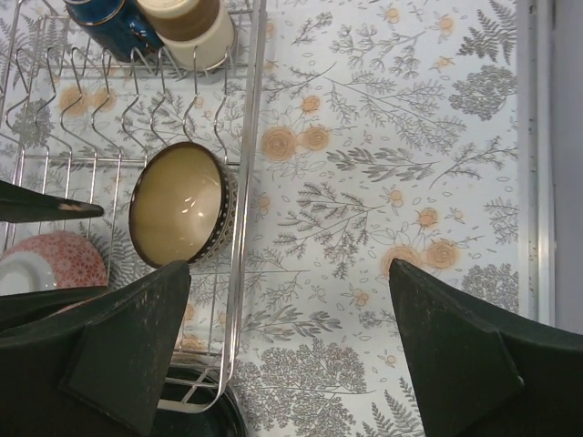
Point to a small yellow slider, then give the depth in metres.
can't see any small yellow slider
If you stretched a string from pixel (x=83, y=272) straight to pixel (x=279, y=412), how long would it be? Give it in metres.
0.241 m
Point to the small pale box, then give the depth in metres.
no small pale box in view
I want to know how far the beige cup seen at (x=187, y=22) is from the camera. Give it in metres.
0.318 m
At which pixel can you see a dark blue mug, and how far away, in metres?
(x=105, y=22), 0.336 m
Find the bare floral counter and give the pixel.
(x=392, y=137)
